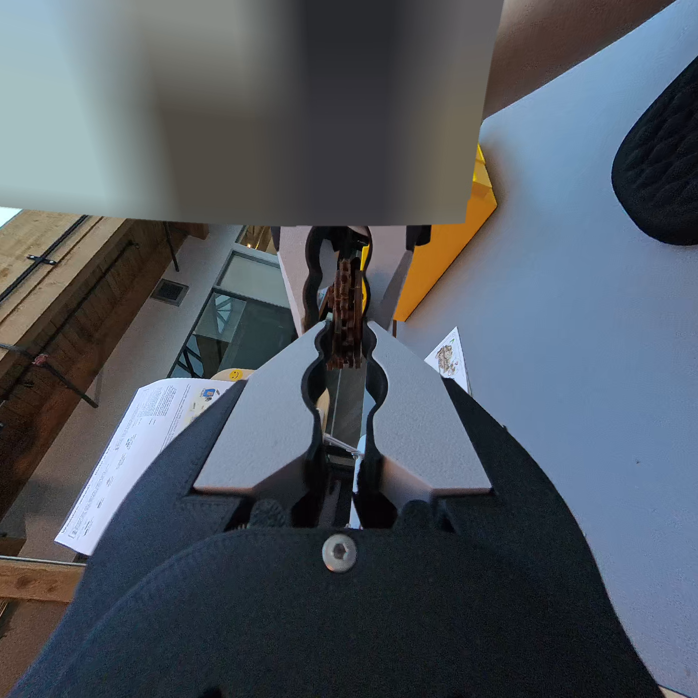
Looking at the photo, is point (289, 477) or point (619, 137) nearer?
point (289, 477)

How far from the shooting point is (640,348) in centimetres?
19.0

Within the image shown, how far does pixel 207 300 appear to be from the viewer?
476.7 cm

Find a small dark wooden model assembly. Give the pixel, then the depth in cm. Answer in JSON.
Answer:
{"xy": [345, 332], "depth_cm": 13.3}

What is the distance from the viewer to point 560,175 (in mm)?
296

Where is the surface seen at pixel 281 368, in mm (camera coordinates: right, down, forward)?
(-23, 7, 100)

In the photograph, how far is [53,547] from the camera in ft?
9.453

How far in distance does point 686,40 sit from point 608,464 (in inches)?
12.20

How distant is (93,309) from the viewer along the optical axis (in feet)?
12.208

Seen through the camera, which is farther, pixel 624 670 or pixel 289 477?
pixel 289 477

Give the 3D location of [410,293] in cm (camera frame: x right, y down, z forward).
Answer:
(11.0, -9.9, 52.2)

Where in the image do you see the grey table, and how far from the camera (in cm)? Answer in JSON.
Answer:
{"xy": [566, 340], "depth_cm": 24.3}

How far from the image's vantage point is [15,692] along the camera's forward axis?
40 millimetres

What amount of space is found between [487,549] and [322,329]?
3.56 inches

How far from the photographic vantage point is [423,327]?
507 millimetres

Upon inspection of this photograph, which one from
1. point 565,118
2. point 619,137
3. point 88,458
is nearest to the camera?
point 619,137

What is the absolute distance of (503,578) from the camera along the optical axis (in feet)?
0.155

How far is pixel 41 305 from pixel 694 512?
3990 millimetres

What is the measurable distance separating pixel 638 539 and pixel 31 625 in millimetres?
5108
